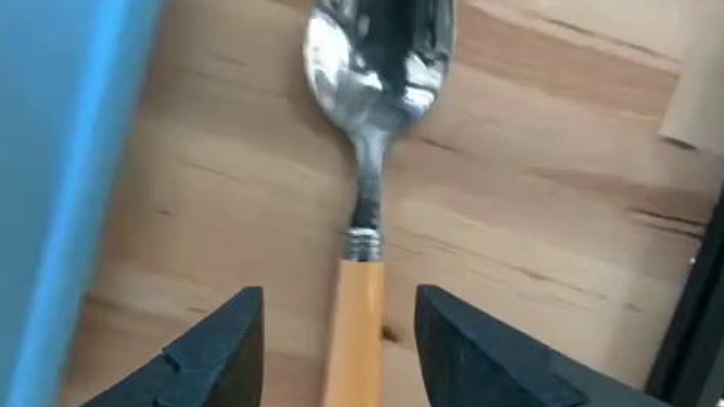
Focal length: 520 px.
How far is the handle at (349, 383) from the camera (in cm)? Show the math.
Real size ≈ 1.8 cm
Opposite edges: (325, 381), (379, 386)
Size in the image = √((379 − 325)² + (386 − 381)²) = 54 px
Distance = focal length × real size / size in the image = 520 × 1.8 / 54 = 17.3 cm
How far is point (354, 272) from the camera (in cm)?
16.3
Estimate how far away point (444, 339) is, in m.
0.090
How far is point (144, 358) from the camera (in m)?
0.168
